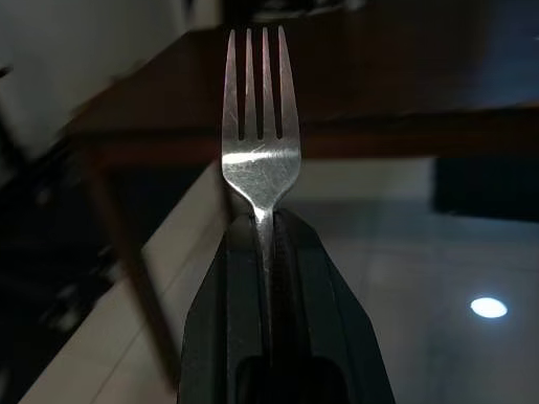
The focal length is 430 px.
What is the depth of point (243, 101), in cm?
12.8
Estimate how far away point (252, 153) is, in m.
0.12
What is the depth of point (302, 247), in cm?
8.7
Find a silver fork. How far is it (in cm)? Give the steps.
Position in the image: (260, 166)
Endpoints: (229, 185), (292, 185)
Span in the image = 292 - 229 = 63 px
True span ~ 1.7 cm
Depth = focal length * true span / span in the image = 430 * 1.7 / 63 = 11.6 cm
